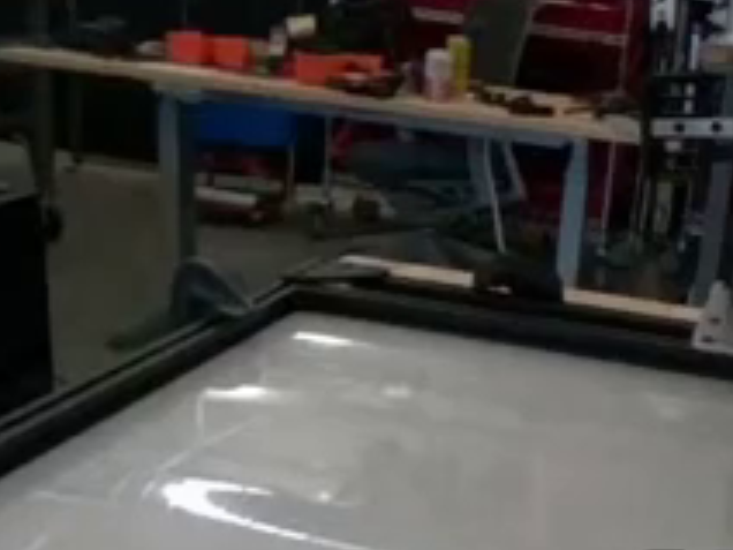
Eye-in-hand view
Can you tell how far the spot at pixel (669, 108) is from the camera?
Answer:
about 61.4 cm
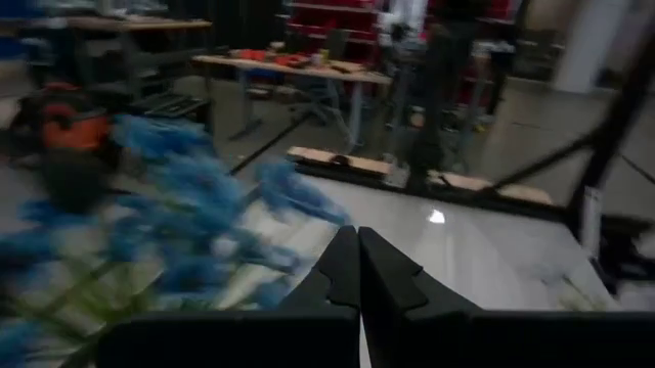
Can you tell how far the spot at pixel (199, 36) is from the camera?
Answer:
about 407.4 cm
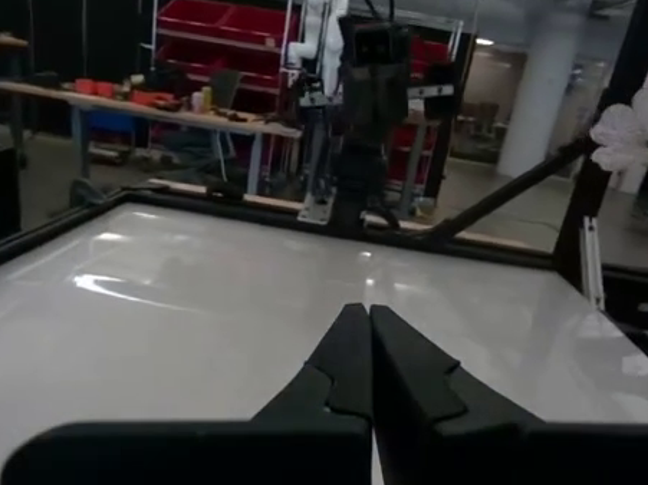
Can you tell how far the spot at pixel (526, 372) is from the camera?
Answer:
about 45.4 cm
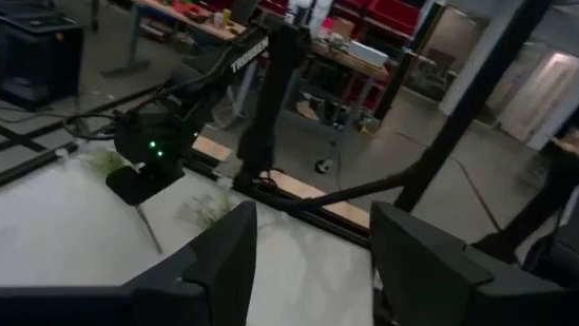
Can you tell how far the spot at pixel (461, 134) is from the camera?
Answer:
about 68.9 cm
